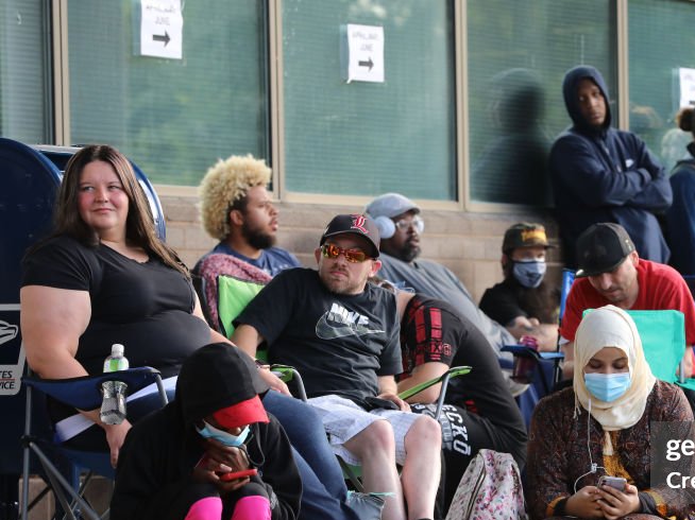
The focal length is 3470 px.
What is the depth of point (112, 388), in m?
10.992
